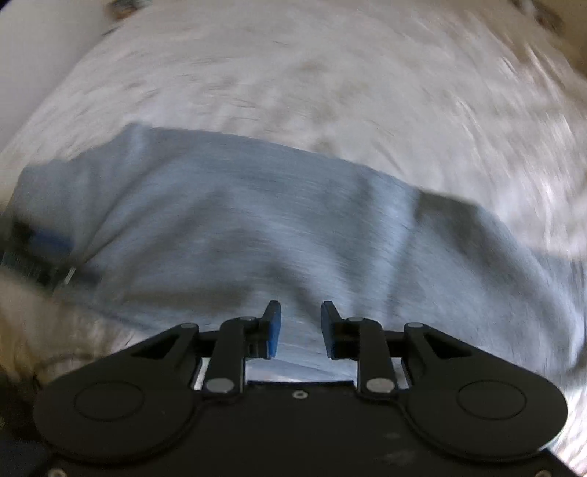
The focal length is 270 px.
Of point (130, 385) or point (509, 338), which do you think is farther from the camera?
point (509, 338)

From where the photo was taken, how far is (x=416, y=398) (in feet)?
0.169

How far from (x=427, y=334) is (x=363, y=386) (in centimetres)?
4.0

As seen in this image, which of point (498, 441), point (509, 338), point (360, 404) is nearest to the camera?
point (498, 441)

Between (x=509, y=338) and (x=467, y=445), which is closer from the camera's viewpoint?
(x=467, y=445)

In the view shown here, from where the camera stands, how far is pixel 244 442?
0.042 m

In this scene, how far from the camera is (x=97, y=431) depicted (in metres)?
0.035

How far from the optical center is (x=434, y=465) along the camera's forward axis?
0.033 m

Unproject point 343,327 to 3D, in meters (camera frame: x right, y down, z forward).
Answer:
(0.017, 0.028, 0.103)

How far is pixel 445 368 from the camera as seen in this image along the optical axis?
2.40 inches

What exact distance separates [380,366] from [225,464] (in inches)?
1.90

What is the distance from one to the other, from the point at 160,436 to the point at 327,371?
0.131 metres

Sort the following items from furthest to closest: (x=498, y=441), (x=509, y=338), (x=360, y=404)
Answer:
1. (x=509, y=338)
2. (x=360, y=404)
3. (x=498, y=441)

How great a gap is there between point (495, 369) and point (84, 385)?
10.9 centimetres

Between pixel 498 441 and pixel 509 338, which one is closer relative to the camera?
pixel 498 441

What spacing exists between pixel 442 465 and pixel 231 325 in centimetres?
8.1

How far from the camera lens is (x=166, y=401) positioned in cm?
4.9

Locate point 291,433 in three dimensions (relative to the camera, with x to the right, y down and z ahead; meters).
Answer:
(-0.002, 0.035, 0.045)

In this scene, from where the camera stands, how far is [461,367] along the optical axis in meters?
0.060

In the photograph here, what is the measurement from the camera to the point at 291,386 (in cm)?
6.1

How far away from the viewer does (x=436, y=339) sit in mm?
82

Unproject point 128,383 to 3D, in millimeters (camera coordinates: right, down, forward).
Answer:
(-43, 32, 52)
